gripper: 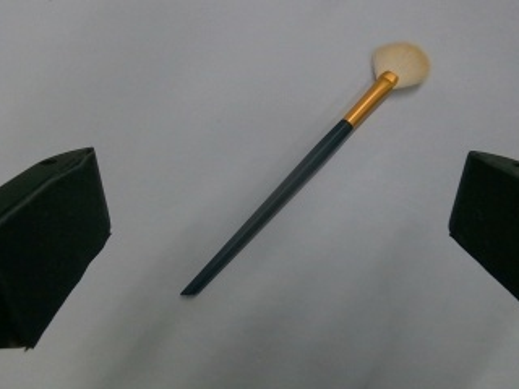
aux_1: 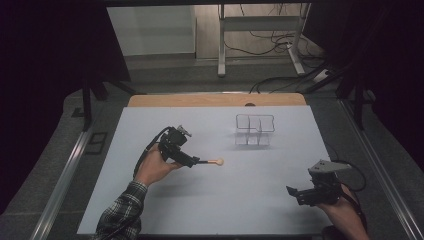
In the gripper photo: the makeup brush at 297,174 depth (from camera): 164 millimetres
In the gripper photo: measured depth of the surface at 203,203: 163 millimetres
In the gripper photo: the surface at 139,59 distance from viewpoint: 174 millimetres
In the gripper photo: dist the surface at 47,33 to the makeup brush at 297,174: 142 millimetres
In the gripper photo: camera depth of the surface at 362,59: 180 millimetres
